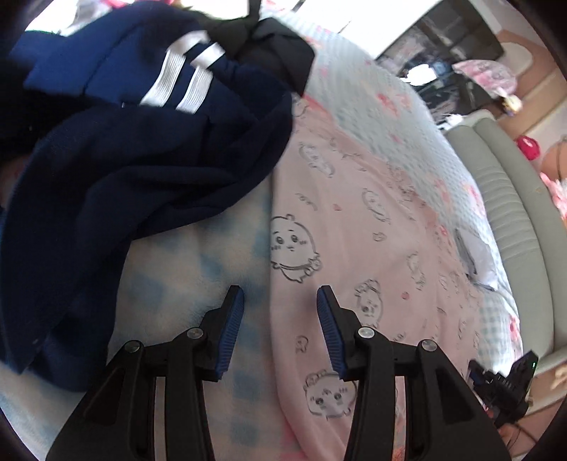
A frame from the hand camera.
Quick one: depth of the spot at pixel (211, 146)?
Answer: ~100 millimeters
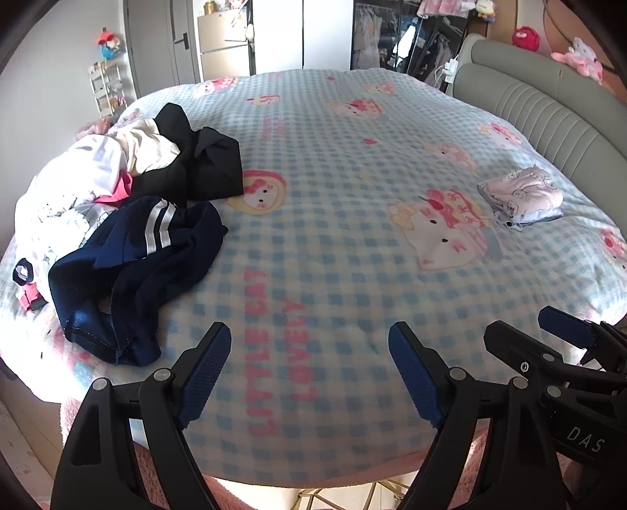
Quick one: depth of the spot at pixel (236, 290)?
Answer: ~250 millimeters
